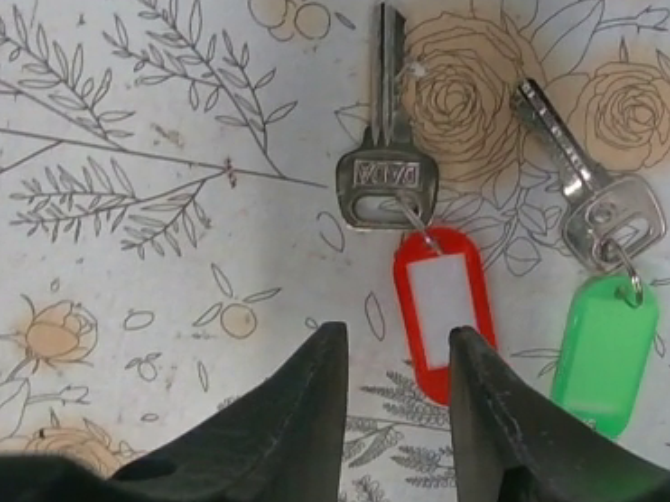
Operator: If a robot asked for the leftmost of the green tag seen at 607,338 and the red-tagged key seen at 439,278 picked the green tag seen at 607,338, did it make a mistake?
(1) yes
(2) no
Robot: (1) yes
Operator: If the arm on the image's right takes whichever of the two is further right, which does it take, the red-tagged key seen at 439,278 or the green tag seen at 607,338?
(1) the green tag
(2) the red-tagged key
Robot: (1) the green tag
